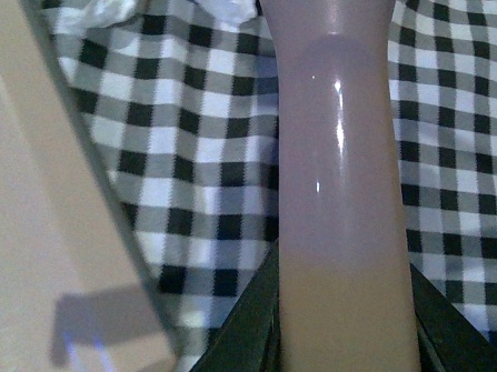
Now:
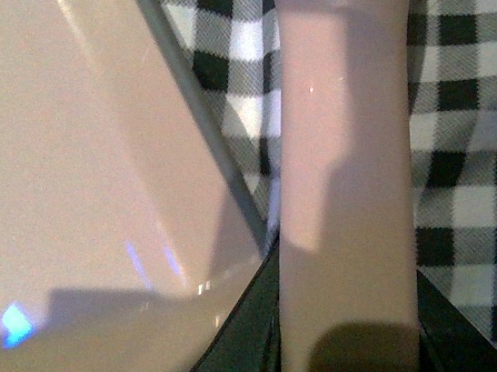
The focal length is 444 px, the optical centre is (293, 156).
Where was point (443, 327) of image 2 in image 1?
on the gripper
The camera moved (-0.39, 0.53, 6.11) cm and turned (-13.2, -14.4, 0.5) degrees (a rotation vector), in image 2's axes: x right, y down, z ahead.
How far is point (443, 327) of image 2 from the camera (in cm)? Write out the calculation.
In image 1: it moves with the camera, so can't triangulate
Depth ≈ 7.2 cm
